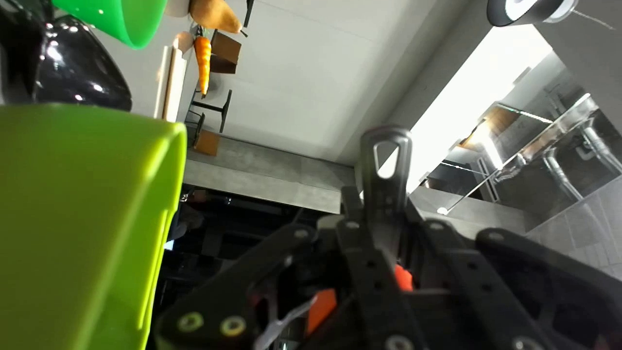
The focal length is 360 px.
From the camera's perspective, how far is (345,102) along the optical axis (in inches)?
178.24

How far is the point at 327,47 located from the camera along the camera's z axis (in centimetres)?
401.5

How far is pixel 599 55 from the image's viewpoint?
243.5 centimetres

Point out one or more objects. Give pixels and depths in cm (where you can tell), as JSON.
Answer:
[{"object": "lime-green bowl", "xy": [73, 218], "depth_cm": 7.1}, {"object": "slotted dark handle", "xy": [386, 160]}]

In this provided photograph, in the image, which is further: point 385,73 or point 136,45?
point 385,73

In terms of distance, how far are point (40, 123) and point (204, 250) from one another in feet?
17.028

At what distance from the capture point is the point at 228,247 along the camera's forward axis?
5255mm

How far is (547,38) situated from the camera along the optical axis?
2.821 meters

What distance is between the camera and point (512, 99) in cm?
475.0

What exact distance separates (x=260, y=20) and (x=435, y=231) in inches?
159.69

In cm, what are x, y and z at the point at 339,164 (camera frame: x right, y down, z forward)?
(41.3, -16.7, 526.5)

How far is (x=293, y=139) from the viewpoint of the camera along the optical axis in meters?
4.875

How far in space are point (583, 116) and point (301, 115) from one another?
3.398 meters

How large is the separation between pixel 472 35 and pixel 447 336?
4.246 m

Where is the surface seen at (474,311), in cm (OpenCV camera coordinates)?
(3.7, 3.1, 8.1)

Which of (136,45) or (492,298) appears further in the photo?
(136,45)

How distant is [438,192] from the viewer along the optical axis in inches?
216.65

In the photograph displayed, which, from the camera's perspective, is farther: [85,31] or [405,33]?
[405,33]
